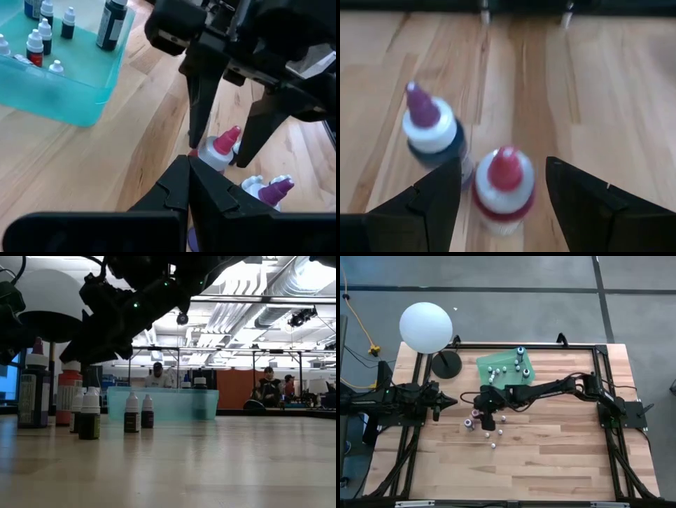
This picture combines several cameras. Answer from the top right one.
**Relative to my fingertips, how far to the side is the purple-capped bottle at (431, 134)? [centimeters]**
Measured sideways from the fingers, the position of the purple-capped bottle at (431, 134) is 3.7 cm to the left.

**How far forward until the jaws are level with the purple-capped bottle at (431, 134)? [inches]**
The purple-capped bottle at (431, 134) lies ahead of the gripper tips, along the gripper axis, by 0.5 in.

